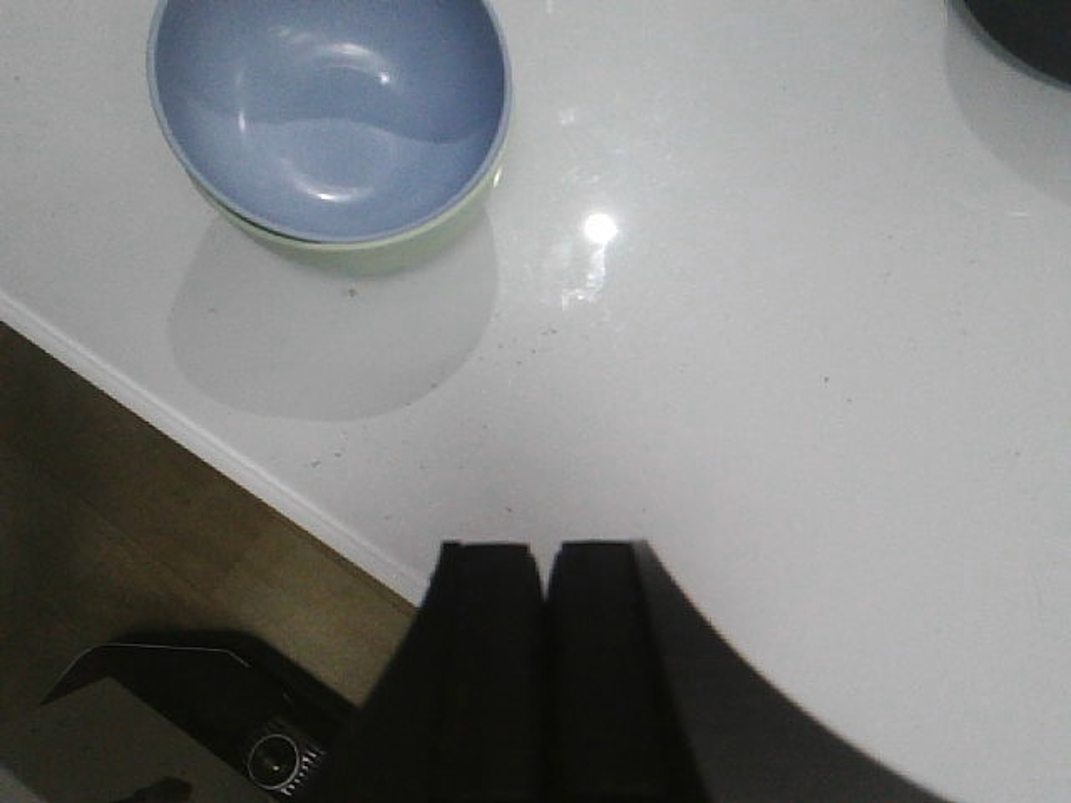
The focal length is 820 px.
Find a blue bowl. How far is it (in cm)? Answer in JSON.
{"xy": [332, 121], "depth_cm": 38.0}
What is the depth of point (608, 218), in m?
0.38
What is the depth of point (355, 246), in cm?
31.2
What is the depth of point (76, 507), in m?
1.07
